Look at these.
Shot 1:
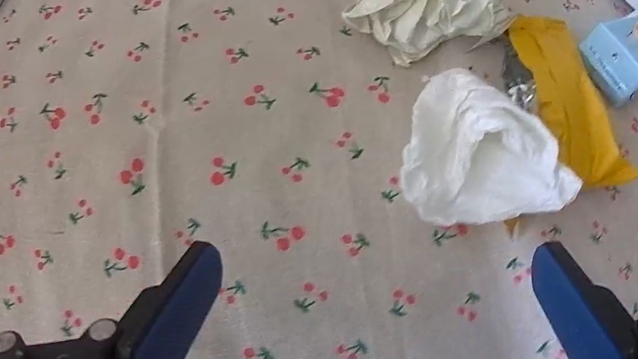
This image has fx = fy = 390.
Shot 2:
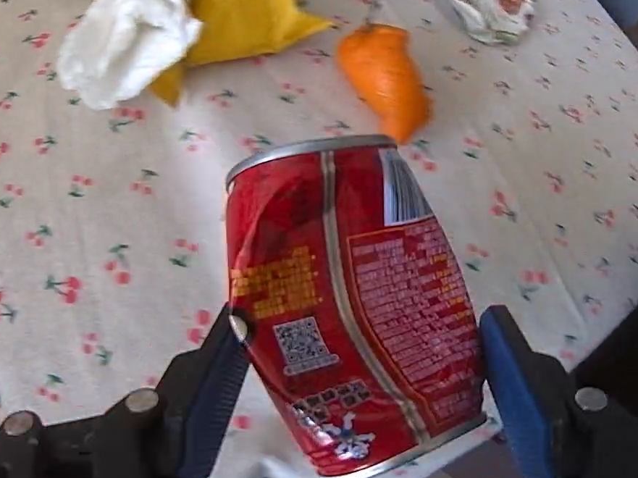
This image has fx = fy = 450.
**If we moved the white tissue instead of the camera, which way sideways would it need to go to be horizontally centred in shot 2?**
right

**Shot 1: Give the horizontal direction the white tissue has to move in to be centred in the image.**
left

